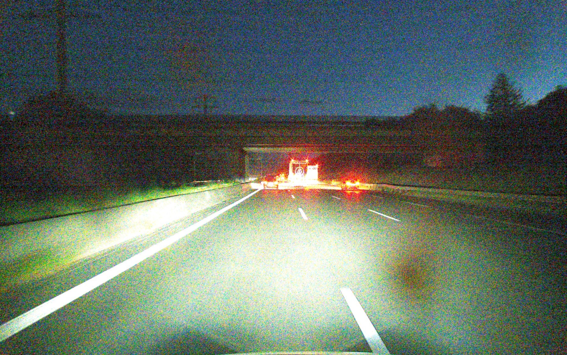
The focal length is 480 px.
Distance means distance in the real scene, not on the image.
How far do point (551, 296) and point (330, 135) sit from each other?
41865mm

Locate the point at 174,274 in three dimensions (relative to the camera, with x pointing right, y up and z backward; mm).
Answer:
(-1869, -1549, -7812)

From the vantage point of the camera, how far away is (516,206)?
26.5 metres

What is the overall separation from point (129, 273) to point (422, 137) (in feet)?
153

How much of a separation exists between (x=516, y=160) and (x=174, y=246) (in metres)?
36.5

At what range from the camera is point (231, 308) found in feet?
19.0

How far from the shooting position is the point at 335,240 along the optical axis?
11940 mm

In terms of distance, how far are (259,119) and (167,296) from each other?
42.4 m

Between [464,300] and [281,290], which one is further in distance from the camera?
[281,290]

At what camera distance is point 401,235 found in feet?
43.2

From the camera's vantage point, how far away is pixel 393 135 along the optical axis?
48192mm

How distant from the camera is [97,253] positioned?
969 cm

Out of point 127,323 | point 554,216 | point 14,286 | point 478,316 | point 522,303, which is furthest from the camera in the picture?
point 554,216

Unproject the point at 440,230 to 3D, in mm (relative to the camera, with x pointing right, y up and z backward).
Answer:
(4603, -1611, -14411)

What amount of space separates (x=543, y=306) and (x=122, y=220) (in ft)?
30.6

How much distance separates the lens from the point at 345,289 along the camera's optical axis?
6852mm

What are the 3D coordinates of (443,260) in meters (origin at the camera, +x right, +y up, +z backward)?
(3.00, -1.58, -9.19)

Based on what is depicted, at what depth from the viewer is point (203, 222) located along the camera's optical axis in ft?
54.7

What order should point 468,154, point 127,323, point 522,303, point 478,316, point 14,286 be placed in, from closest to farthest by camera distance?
point 127,323, point 478,316, point 522,303, point 14,286, point 468,154

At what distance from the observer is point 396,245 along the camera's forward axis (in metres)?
11.3

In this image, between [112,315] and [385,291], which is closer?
[112,315]

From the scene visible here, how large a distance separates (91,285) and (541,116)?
36975 millimetres

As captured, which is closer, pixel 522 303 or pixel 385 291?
pixel 522 303
